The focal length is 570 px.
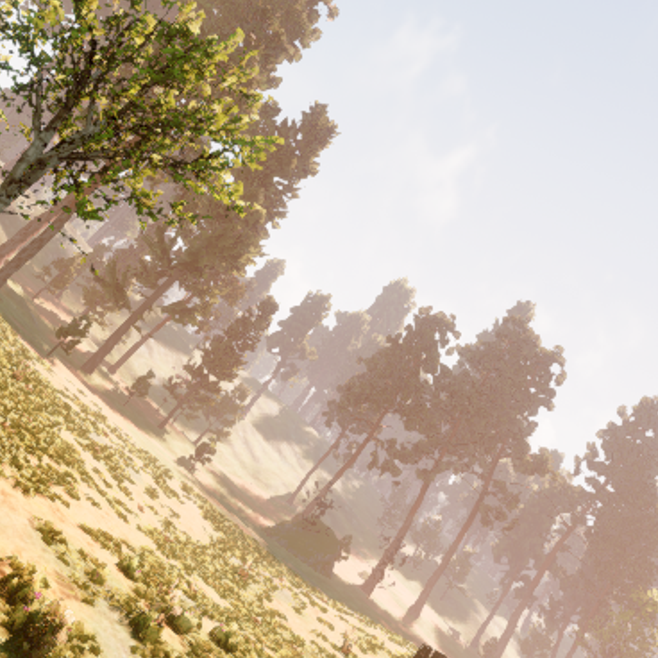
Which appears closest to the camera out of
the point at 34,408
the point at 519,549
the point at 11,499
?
the point at 11,499

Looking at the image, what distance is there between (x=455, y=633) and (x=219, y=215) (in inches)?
2413

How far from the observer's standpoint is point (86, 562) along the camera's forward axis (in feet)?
38.1

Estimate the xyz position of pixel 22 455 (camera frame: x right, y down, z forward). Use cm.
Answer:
(-743, 300, 1485)

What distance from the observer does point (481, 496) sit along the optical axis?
220 feet

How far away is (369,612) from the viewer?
48.5 meters

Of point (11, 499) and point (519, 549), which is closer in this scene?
point (11, 499)

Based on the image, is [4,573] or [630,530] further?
[630,530]

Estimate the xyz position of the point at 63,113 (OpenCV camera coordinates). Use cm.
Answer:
(-534, -443, 1172)

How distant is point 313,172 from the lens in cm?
5493

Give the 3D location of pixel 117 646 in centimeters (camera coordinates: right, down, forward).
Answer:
(-323, 486, 952)

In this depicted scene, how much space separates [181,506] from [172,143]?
20.3 m

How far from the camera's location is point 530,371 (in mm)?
72399

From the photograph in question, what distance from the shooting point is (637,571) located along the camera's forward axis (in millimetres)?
72642

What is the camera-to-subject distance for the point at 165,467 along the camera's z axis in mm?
37383

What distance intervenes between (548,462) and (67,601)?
65.5m

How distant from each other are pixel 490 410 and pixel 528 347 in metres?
9.92

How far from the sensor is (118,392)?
5342 cm

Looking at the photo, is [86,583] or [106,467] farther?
[106,467]

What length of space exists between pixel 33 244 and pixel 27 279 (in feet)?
109

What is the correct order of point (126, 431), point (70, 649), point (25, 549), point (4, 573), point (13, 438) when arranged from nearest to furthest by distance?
point (70, 649), point (4, 573), point (25, 549), point (13, 438), point (126, 431)

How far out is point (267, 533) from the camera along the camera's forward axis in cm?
5057

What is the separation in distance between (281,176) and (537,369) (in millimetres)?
42387
